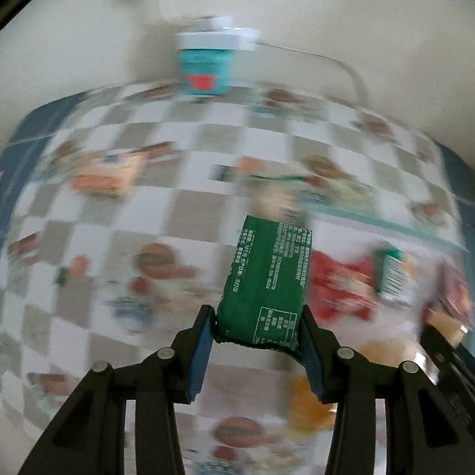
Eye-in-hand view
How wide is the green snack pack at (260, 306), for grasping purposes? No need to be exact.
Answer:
41 mm
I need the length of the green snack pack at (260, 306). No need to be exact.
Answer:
69 mm
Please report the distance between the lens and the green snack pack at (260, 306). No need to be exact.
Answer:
112 mm
